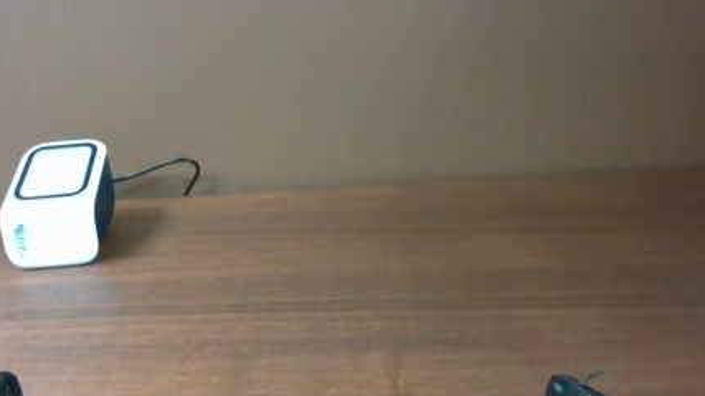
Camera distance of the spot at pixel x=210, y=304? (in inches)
16.6 inches
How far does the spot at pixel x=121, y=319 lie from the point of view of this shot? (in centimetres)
40.4 centimetres
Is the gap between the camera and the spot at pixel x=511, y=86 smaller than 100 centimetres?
Yes
